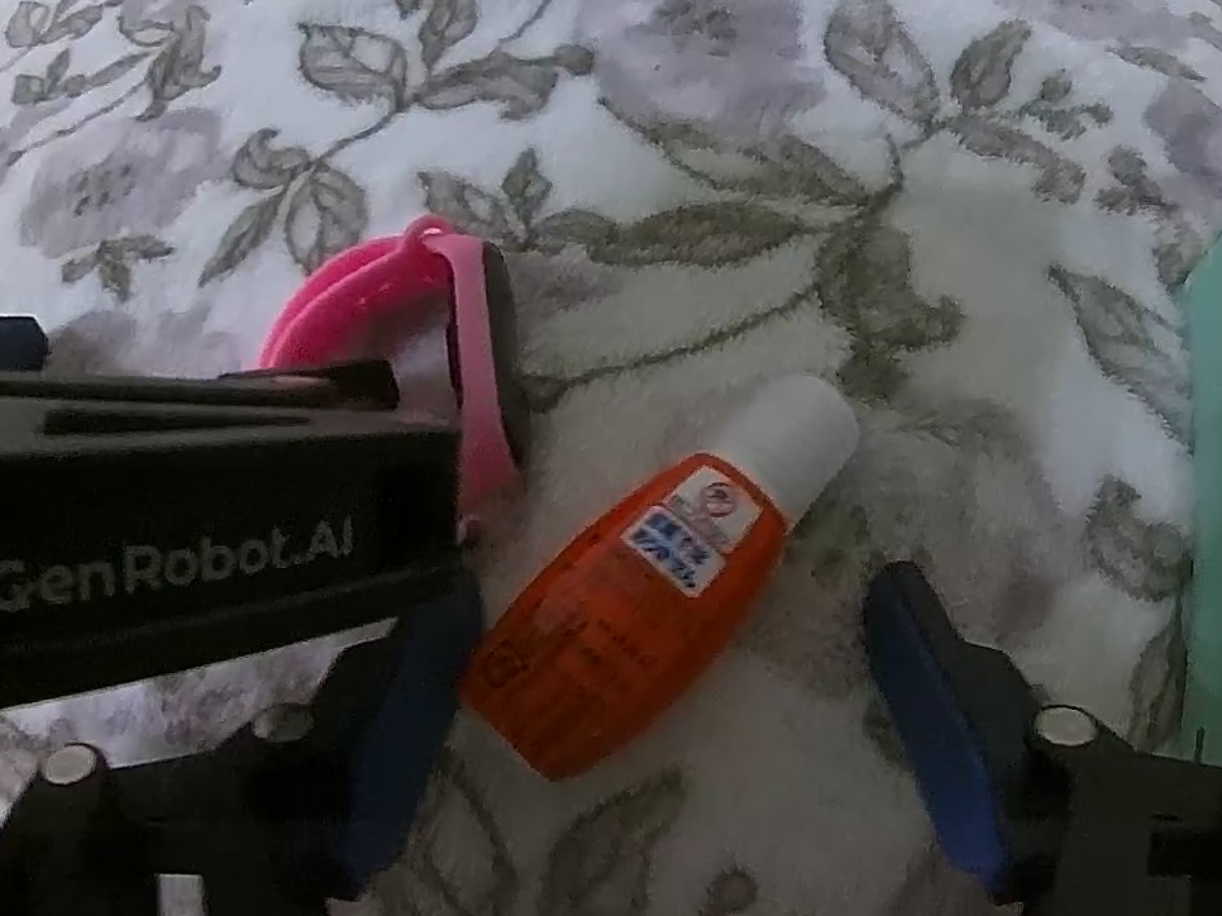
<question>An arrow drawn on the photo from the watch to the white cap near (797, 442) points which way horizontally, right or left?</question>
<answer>right</answer>
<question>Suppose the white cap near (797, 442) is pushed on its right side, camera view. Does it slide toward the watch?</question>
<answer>yes</answer>
